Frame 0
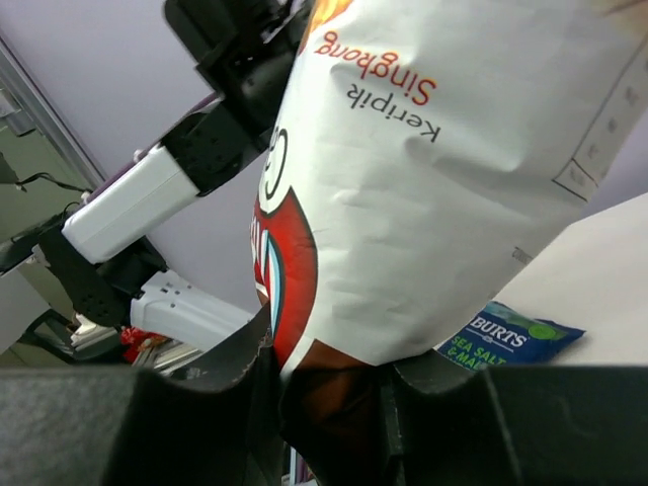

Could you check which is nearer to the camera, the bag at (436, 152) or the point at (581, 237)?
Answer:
bag at (436, 152)
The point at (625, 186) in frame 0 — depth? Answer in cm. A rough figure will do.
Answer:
71
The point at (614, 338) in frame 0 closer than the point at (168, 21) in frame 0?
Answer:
No.
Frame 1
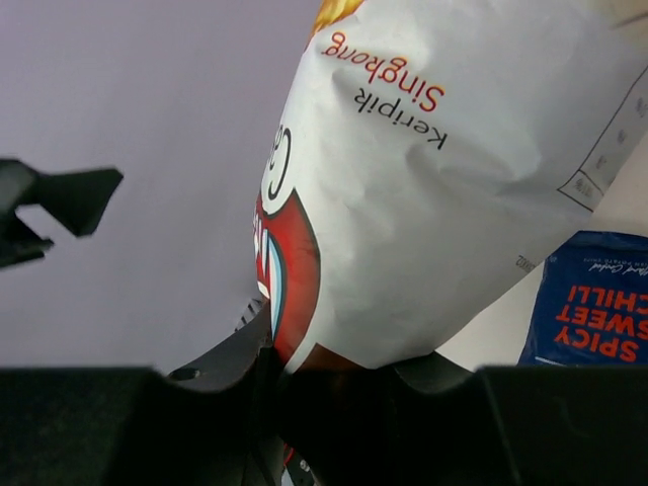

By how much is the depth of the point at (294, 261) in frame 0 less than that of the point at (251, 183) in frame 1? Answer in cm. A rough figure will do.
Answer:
65
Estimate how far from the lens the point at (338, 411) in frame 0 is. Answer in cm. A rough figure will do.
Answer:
9
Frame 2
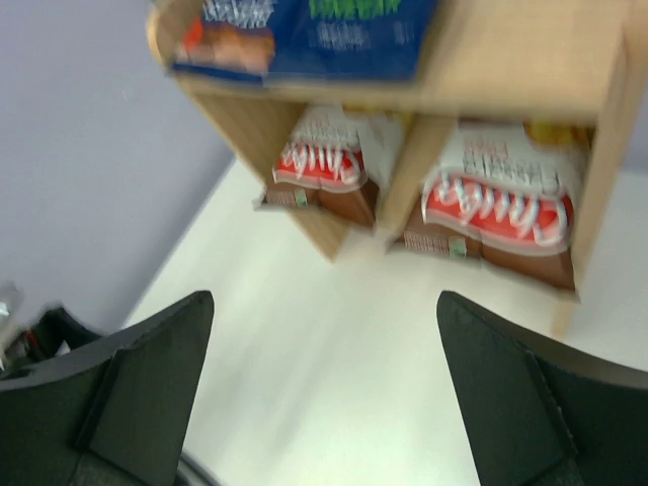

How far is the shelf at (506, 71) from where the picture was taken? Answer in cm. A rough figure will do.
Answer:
24
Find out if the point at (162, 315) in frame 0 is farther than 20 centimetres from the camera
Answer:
Yes.
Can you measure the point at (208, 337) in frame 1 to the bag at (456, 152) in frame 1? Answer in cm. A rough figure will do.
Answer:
80
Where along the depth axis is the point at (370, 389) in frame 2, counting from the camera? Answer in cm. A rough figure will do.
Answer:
61
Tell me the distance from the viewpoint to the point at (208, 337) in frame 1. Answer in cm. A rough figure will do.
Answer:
80
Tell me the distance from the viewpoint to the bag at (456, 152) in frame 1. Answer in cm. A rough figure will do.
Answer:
8
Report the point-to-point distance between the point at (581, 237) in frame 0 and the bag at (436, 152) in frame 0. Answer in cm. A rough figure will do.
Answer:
70
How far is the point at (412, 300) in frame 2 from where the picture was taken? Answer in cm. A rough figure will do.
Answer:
65
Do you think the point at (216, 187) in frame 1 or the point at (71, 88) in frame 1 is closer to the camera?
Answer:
point at (71, 88) in frame 1
